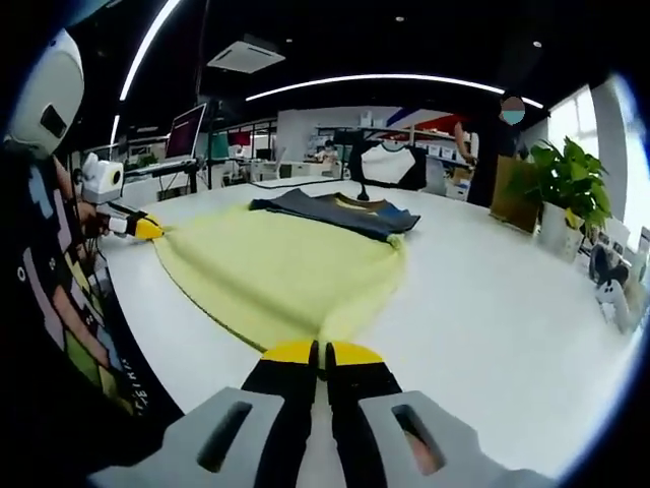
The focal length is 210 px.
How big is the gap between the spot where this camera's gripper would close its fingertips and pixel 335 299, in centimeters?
4.2

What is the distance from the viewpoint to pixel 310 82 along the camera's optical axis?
3.55 m

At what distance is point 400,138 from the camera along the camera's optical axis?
4540 millimetres

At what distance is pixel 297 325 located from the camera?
0.455 feet

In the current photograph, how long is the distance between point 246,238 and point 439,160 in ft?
16.22

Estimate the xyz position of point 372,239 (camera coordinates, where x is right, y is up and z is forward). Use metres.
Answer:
(0.072, 0.006, 0.308)

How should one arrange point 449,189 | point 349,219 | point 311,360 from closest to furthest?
point 311,360 → point 349,219 → point 449,189

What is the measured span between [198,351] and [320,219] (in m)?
0.28

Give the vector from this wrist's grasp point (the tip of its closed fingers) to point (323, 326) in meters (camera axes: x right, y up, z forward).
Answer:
(-0.011, 0.001, 0.005)

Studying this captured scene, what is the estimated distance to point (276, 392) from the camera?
0.06 m

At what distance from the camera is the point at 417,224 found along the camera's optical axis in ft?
1.36

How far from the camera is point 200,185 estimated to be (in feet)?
6.25

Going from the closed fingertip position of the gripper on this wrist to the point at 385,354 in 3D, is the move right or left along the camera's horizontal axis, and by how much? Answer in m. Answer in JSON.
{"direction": "right", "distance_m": 0.029}

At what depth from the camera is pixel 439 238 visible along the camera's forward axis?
340 mm

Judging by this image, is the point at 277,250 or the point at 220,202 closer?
the point at 277,250

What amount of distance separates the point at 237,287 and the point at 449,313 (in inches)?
7.35

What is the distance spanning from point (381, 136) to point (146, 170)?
531.4 centimetres

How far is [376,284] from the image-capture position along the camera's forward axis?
195 millimetres

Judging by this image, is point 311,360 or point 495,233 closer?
point 311,360

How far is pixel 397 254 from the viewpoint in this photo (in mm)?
251

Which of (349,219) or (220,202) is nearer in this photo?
(349,219)

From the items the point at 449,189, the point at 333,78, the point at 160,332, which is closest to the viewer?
the point at 160,332

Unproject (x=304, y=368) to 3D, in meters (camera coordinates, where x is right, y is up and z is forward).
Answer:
(-0.008, -0.052, 0.078)

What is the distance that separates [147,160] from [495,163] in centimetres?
378.4

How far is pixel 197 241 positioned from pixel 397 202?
55.9 centimetres

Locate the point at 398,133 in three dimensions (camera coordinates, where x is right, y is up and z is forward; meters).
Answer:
(1.855, 2.685, 4.543)

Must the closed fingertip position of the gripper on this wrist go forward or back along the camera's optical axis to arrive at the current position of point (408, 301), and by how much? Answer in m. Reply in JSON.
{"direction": "forward", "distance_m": 0.048}
